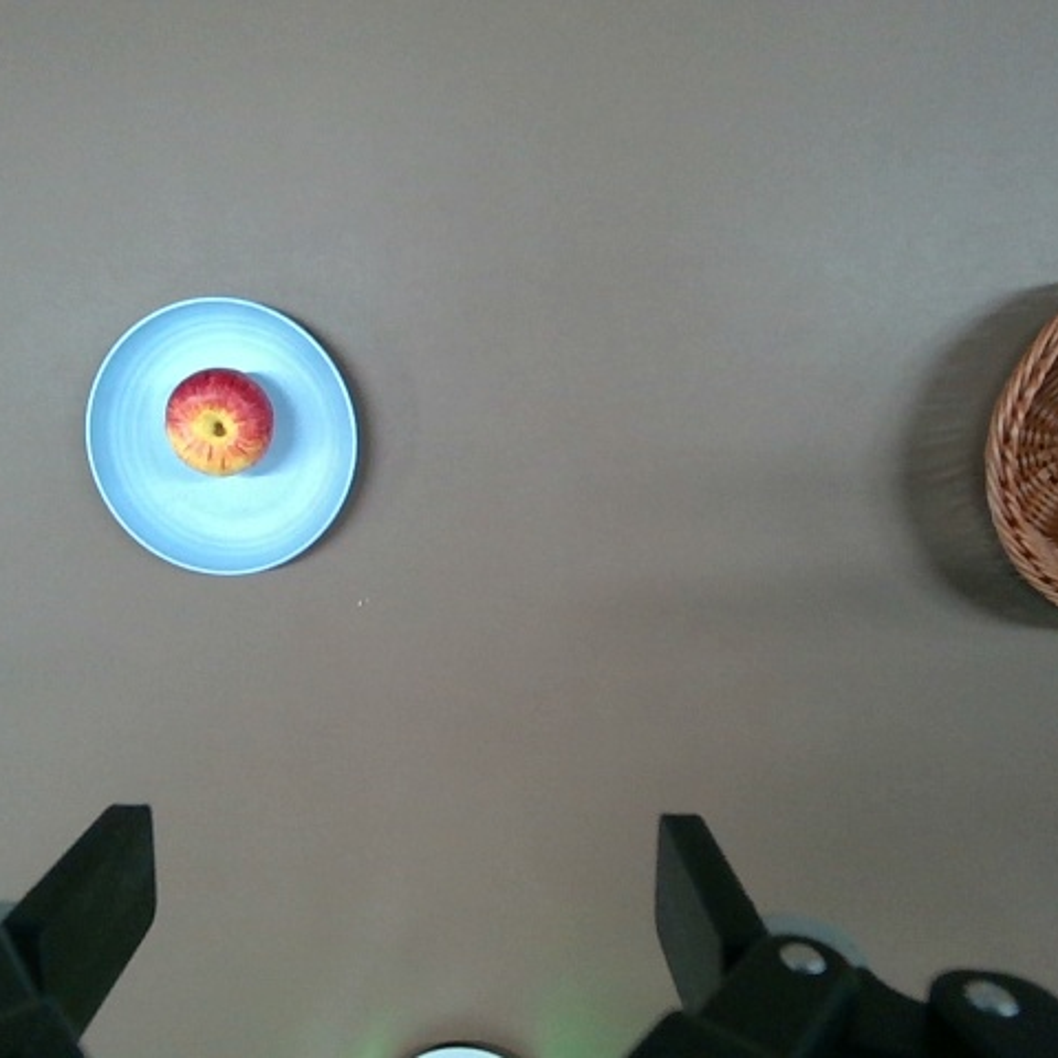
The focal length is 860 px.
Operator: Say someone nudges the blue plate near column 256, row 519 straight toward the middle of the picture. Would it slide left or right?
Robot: right
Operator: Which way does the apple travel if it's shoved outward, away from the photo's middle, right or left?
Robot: left
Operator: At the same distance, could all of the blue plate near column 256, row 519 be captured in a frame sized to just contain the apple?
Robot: no
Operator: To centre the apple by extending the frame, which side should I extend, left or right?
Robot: left
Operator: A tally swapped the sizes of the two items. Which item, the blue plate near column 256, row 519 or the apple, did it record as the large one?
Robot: the apple
